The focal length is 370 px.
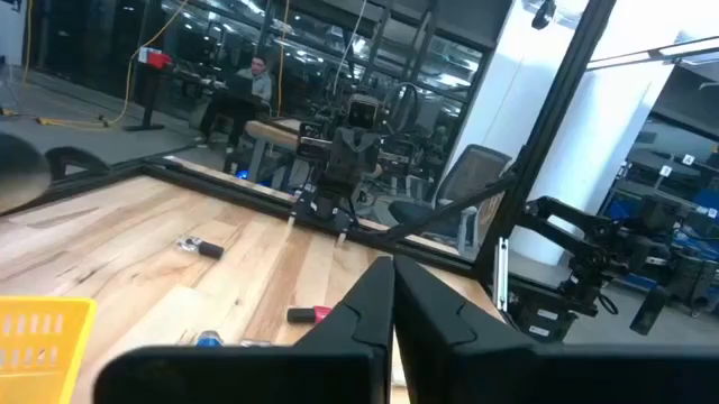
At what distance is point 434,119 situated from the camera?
3.917 m

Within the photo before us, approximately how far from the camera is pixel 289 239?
65.5 centimetres

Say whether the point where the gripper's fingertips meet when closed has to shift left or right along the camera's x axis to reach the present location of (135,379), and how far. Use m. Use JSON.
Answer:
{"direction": "left", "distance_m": 0.032}

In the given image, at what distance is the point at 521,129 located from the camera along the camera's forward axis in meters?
3.803

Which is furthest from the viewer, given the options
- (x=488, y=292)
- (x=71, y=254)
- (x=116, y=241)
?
(x=488, y=292)

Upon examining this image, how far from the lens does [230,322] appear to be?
1.292ft

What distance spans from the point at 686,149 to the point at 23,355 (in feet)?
15.824

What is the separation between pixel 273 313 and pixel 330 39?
3810 millimetres

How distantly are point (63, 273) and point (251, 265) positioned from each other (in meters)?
0.214

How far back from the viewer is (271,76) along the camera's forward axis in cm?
390.0

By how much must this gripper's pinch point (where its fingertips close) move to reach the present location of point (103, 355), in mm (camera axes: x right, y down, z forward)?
(-227, 107, 192)

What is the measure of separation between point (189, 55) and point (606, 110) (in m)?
4.193

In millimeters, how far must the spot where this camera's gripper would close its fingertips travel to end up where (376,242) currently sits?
654

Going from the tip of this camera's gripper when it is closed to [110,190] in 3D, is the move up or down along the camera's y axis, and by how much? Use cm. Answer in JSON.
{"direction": "up", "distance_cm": 4.5}

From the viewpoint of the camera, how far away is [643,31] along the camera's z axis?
246.3 cm

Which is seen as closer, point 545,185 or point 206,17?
point 545,185

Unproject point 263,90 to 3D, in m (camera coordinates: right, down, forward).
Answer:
(-1.057, -1.240, 3.899)

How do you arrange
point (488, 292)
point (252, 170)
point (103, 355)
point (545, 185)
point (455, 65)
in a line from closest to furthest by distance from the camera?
1. point (103, 355)
2. point (488, 292)
3. point (252, 170)
4. point (545, 185)
5. point (455, 65)

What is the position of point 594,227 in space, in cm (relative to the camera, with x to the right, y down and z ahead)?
(49.9, 4.6, 77.3)

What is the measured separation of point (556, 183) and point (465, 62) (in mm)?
1528

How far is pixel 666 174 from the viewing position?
11.874ft

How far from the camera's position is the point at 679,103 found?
3.495 metres

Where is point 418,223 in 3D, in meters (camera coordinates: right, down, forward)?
(0.118, 0.038, 0.761)

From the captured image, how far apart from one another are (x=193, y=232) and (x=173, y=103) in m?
4.313

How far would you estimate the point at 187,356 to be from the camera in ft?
0.113

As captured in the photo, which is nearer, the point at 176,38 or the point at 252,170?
the point at 252,170

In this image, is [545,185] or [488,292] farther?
[545,185]
